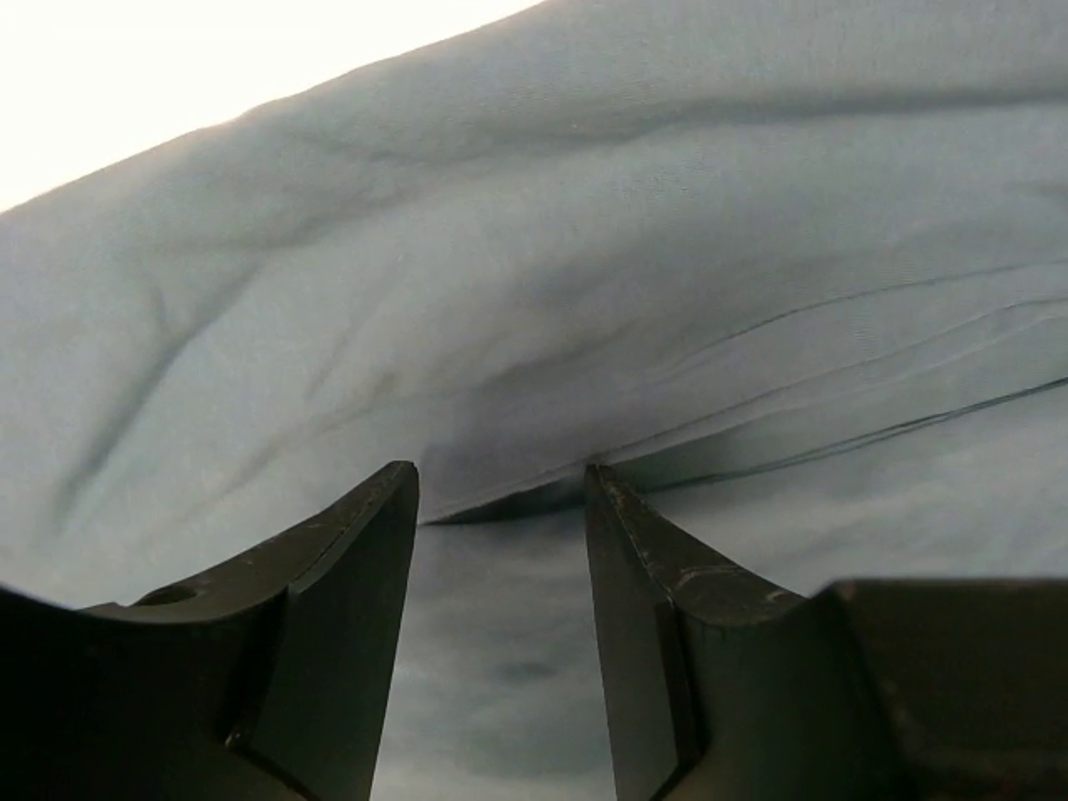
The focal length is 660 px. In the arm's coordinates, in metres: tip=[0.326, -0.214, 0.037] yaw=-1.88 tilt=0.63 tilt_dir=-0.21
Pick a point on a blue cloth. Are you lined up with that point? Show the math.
Blue cloth: pixel (668, 252)
Spot straight below the gripper: (505, 455)
Error right in the picture ≈ 0.036 m
Error up in the picture ≈ 0.050 m
Picture right, in the arm's axes = (cos(yaw), sin(yaw)) = (cos(-1.88), sin(-1.88)) = (-0.304, -0.953)
Picture up, in the arm's axes = (-sin(yaw), cos(yaw)) = (0.953, -0.304)
Move = error right * picture right + error up * picture up = 0.036 * (-0.304, -0.953) + 0.050 * (0.953, -0.304) = (0.037, -0.050) m
New position = tip + move = (0.326, -0.214) + (0.037, -0.050) = (0.363, -0.264) m
Length of the move = sqrt(0.037^2 + (-0.050)^2) = 0.062 m
Lined up (within 0.02 m)? 0.062 >= 0.02, so no
